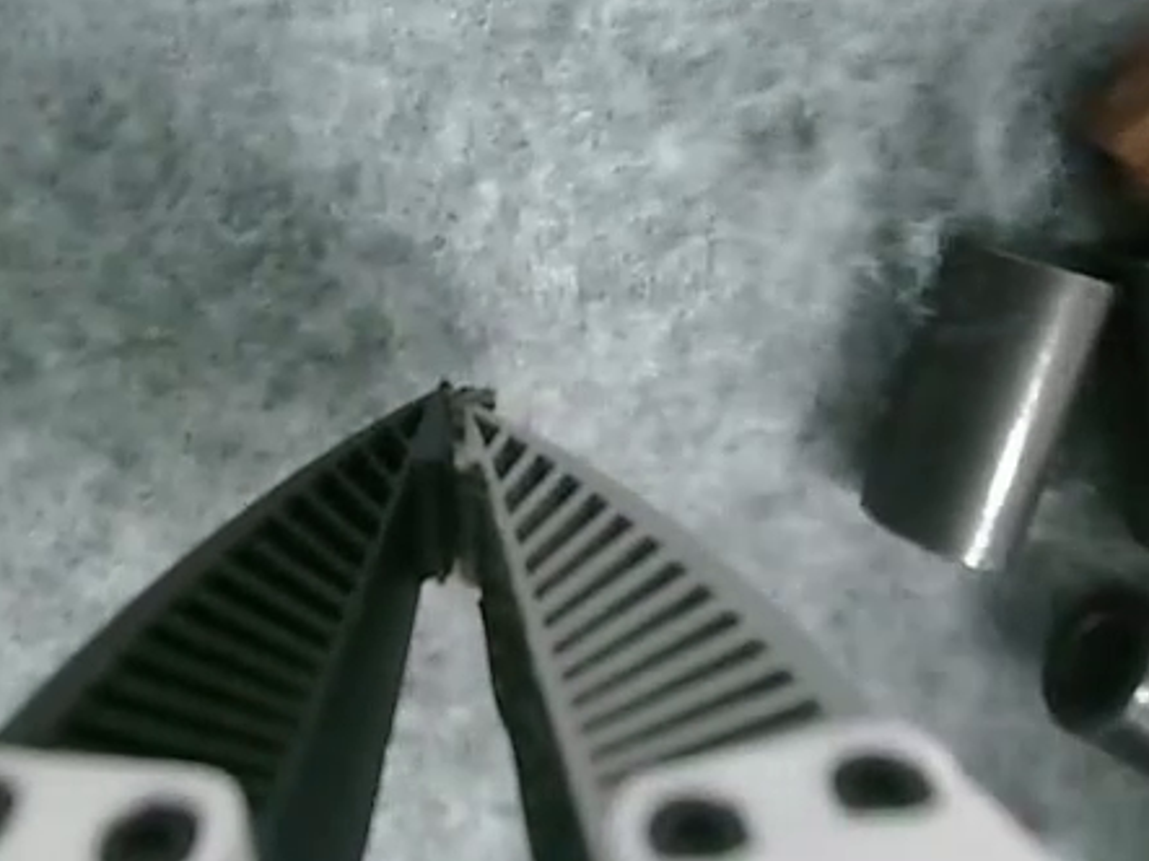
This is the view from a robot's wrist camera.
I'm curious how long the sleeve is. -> about 3.3 centimeters
